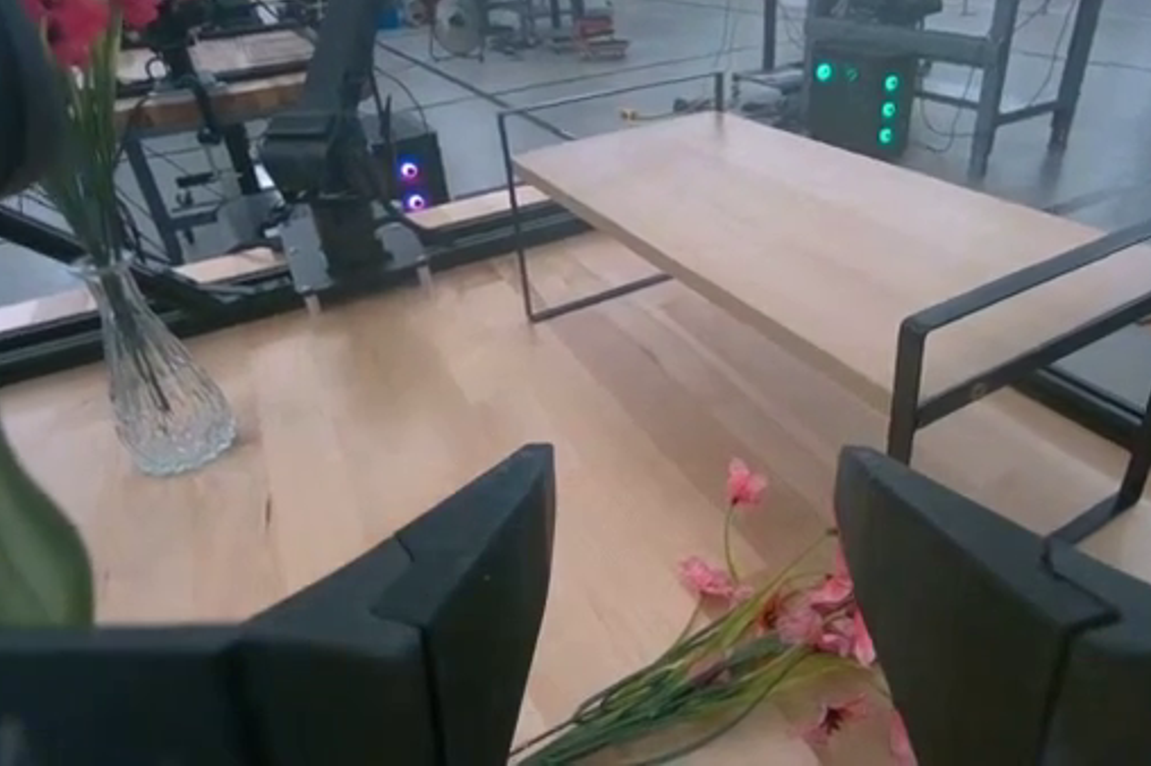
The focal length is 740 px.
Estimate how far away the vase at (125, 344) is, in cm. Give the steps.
Actual size ≈ 14.8 cm
Opposite edges: (77, 269), (203, 466)
Size in the image = √((203 - 77)² + (466 - 269)²) = 234 px
Distance from the camera = focal length · actual size / size in the image = 740 · 14.8 / 234 = 46.8 cm
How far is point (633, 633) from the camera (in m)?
0.368
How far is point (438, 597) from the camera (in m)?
0.062
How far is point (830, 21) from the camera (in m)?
3.484
